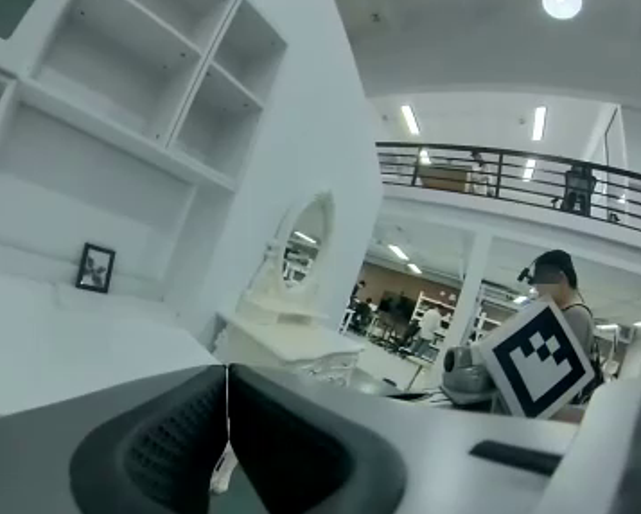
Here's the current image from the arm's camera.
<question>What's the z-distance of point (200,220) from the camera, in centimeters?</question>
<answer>97.4 cm.</answer>
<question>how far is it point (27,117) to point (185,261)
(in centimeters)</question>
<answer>76.4 cm.</answer>
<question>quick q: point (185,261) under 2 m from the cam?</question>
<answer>Yes.</answer>
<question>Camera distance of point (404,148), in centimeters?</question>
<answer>570.2 cm.</answer>
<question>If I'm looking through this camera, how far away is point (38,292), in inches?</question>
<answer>20.2 in.</answer>
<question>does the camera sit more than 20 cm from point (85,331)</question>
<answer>Yes.</answer>
